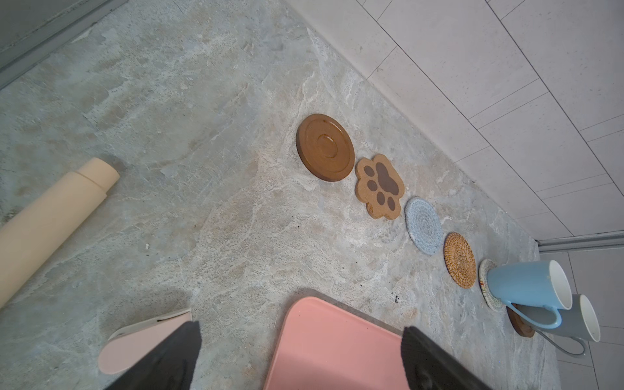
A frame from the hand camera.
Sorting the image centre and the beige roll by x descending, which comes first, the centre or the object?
the centre

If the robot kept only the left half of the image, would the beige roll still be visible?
yes

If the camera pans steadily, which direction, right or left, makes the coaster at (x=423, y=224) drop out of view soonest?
left

